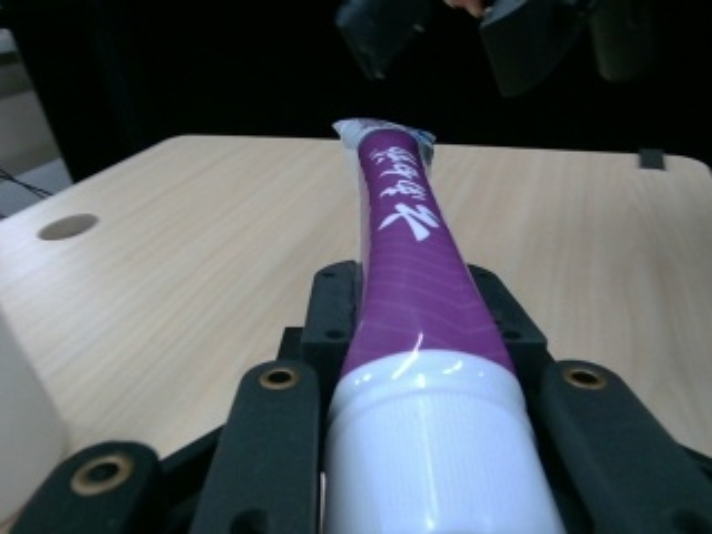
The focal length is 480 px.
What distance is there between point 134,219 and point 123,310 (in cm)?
14.3

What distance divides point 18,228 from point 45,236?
42 mm

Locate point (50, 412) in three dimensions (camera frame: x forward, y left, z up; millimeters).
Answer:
(208, 132, -63)

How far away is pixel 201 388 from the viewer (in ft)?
0.805

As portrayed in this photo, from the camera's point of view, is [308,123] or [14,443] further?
[308,123]

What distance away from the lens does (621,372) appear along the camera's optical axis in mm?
227

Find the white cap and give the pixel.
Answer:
(434, 452)

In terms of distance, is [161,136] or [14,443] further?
[161,136]

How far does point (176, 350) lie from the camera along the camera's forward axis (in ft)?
0.894

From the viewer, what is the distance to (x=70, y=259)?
37.6cm

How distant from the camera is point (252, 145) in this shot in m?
0.571

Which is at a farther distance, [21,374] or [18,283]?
[18,283]

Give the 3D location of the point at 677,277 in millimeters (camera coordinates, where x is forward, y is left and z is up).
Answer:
(286, -193, -6)

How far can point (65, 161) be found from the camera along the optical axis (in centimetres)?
132.5

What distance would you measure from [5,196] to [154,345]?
1.594 meters

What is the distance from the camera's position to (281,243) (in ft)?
1.197

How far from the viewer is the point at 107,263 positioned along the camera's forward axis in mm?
364

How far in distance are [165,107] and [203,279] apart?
1.195 m
